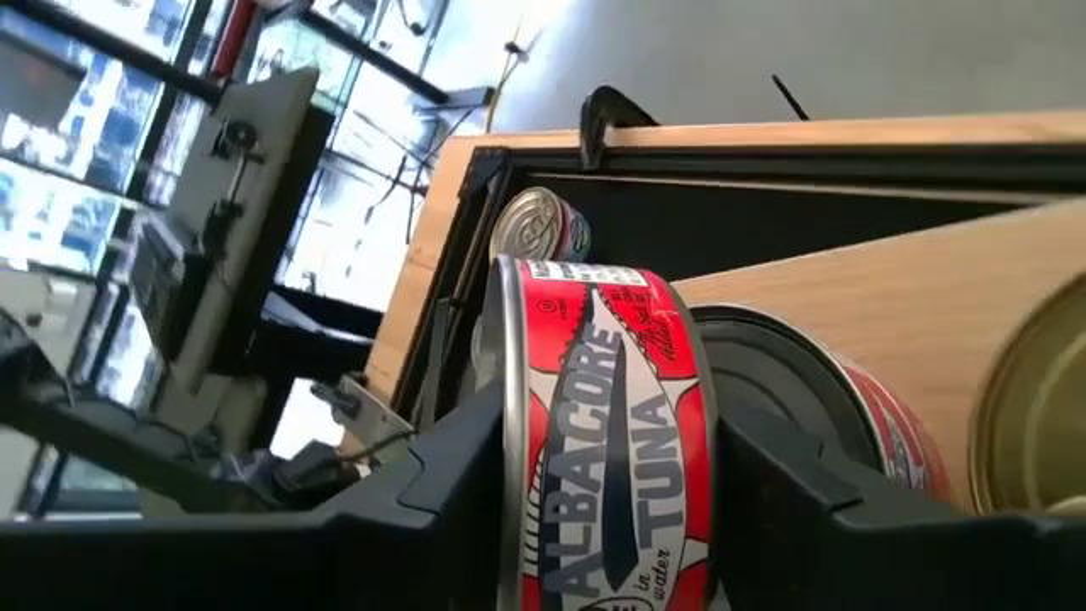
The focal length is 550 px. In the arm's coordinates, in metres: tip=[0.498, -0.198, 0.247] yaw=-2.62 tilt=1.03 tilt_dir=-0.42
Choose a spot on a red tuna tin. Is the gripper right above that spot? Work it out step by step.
Red tuna tin: pixel (598, 423)
Going straight down, the gripper lands at: (921, 482)
Gap right in the image ≈ 0.016 m (as if seen from straight overhead; perspective puts the point's pixel left of the landing spot)
Gap up in the image ≈ -0.010 m (as if seen from straight overhead; perspective puts the point's pixel above the landing spot)
Image right, in the arm's axes = (cos(yaw), sin(yaw)) = (cos(-2.62), sin(-2.62)) = (-0.867, -0.498)
Image up, in the arm's axes = (-sin(yaw), cos(yaw)) = (0.498, -0.867)
Move = gap right × image right + gap up × image up = 0.016 × (-0.867, -0.498) + (-0.010) × (0.498, -0.867) = (-0.019, 0.001) m
Target = tip + move = (0.498, -0.198) + (-0.019, 0.001) = (0.479, -0.197) m
Length of the move = √((-0.019)² + 0.001²) = 0.019 m
Lined up (within 0.02 m)? 0.019 < 0.02, so yes
